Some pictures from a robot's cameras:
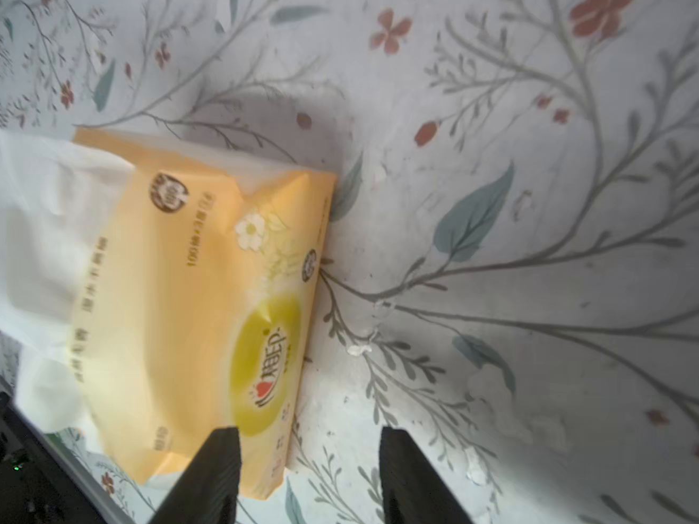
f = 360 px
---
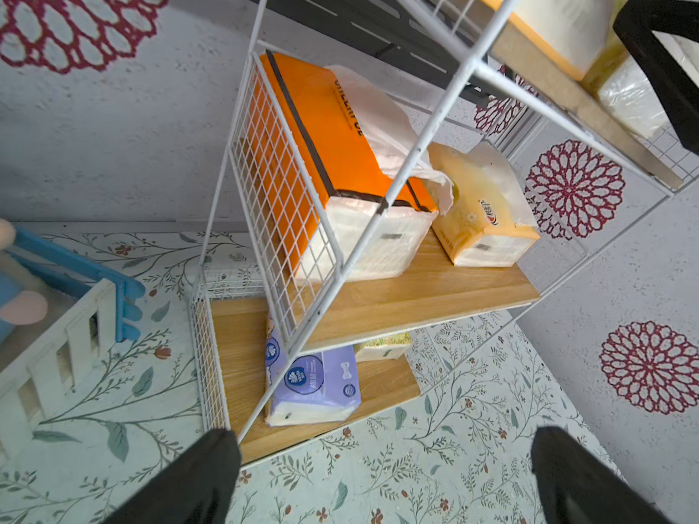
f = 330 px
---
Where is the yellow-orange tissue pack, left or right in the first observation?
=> left
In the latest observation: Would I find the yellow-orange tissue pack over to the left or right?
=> right
